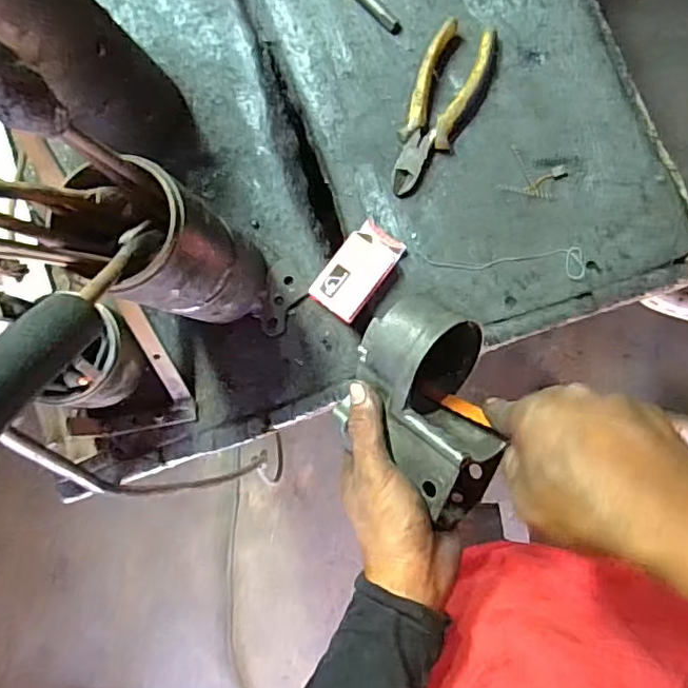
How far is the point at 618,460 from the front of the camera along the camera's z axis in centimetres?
28.6

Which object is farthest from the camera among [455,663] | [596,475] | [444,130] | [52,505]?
[52,505]

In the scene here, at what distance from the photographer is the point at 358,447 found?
40.1cm

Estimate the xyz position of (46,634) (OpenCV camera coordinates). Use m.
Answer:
(-0.692, 0.674, 1.492)

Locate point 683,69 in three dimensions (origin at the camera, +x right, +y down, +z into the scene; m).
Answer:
(0.795, -0.646, 1.308)

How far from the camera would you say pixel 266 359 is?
1.642ft

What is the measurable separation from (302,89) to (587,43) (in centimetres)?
24.8

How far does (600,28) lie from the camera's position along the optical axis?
1.620ft

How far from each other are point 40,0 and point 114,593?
140.3 cm

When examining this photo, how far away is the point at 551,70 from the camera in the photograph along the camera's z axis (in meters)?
0.487

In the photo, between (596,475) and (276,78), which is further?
(276,78)

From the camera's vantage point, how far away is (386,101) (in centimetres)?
50.8

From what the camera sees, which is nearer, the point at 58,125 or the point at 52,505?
the point at 58,125

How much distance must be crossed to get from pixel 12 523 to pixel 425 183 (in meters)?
1.440

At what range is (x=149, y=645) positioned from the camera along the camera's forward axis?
4.746 feet

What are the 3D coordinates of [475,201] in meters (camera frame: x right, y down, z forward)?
(0.113, -0.122, 0.492)

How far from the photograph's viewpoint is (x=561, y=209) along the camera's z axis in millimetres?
482

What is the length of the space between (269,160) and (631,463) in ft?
1.236

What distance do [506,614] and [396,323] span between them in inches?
8.10

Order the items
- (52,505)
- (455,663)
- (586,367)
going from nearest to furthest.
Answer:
(455,663) < (586,367) < (52,505)

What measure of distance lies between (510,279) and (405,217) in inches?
4.03

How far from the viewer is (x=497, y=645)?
15.24 inches
